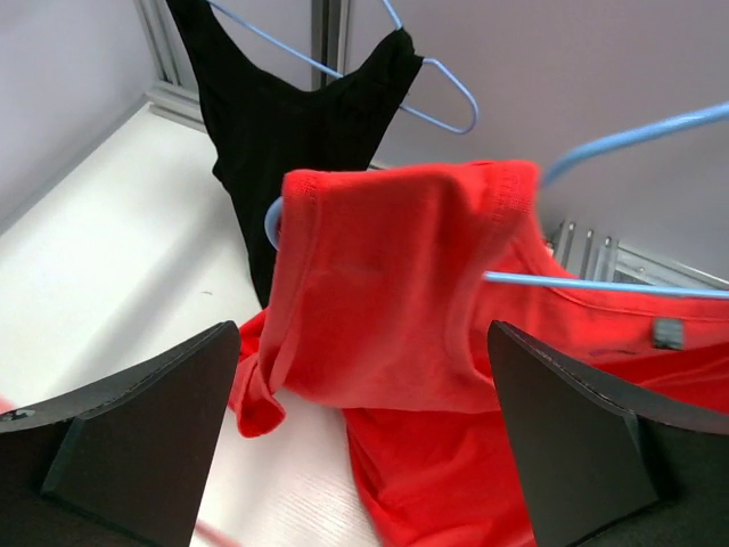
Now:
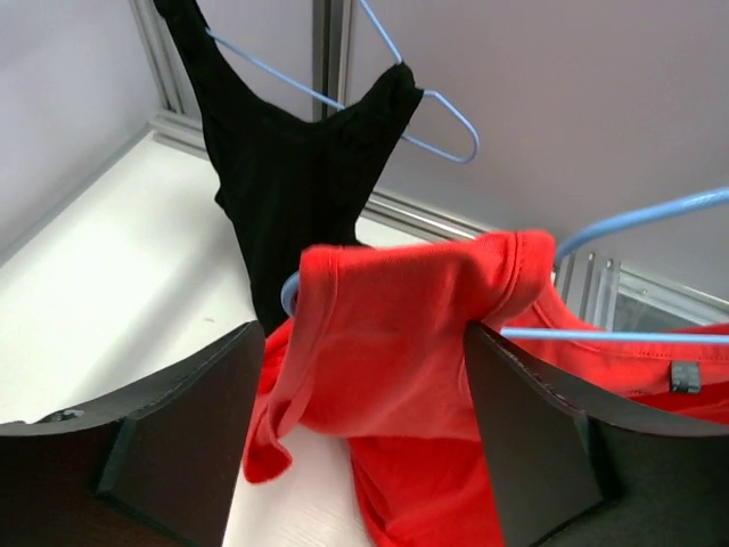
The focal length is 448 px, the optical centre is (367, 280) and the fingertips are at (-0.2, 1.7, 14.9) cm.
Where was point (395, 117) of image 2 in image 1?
[394, 86]
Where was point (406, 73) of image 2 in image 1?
[405, 40]
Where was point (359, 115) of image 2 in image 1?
[357, 83]
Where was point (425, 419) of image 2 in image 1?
[414, 383]
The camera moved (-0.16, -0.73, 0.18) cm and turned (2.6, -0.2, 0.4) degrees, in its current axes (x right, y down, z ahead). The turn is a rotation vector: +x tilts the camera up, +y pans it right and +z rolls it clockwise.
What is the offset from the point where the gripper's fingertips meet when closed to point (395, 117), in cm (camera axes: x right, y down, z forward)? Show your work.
Same point in image 1: (394, 86)
Lens distortion: small
Without the rotation = (394, 86) rotated by (-2.6, 0.2, -0.4) degrees = (394, 109)
Disparity in y = 109 - 117 = -8 px, too small to triangulate
Depth by eye ≈ 33.7 cm
Right of the camera = (x - centre x) · depth / focal length = (395 - 367) · 33.7 / 448 = 2.1 cm
Down from the camera = (y - centre y) · depth / focal length = (117 - 280) · 33.7 / 448 = -12.3 cm
From the fingertips = (right, down, depth) - fingertips = (2.1, -12.3, 33.7) - (-0.2, 1.7, 14.9) = (2.3, -14.0, 18.8) cm
Would closing now pinch that exact spot? no
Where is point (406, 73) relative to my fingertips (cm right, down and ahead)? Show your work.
Same point in image 1: (405, 40)
Lens distortion: small
Without the rotation = (405, 40) rotated by (-2.6, 0.2, -0.4) degrees = (404, 65)
Disparity in y = 65 - 73 = -8 px, too small to triangulate
Depth by eye ≈ 31.9 cm
Right of the camera = (x - centre x) · depth / focal length = (406 - 367) · 31.9 / 448 = 2.8 cm
Down from the camera = (y - centre y) · depth / focal length = (73 - 280) · 31.9 / 448 = -14.7 cm
From the fingertips = (right, down, depth) - fingertips = (2.8, -14.7, 31.9) - (-0.2, 1.7, 14.9) = (3.0, -16.4, 17.0) cm
Would closing now pinch that exact spot? no
